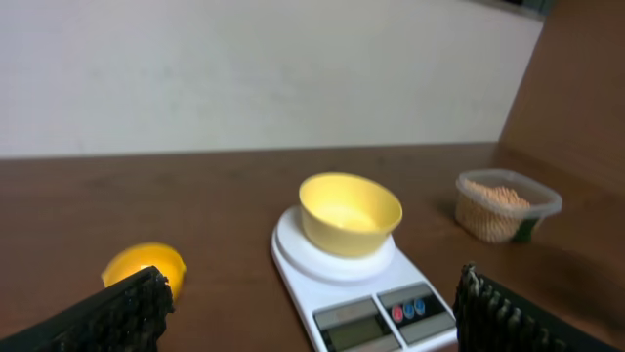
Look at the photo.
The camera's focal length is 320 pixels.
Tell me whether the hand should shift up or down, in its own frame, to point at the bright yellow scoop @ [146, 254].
down

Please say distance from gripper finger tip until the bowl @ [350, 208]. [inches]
12.5 inches

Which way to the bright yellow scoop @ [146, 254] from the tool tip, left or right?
left

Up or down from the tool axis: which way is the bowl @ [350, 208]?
down

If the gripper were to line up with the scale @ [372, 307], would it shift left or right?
right

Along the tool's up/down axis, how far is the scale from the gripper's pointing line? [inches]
down: 7.0 inches

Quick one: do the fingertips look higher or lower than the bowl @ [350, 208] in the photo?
lower

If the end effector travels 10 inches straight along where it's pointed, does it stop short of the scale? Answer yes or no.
no

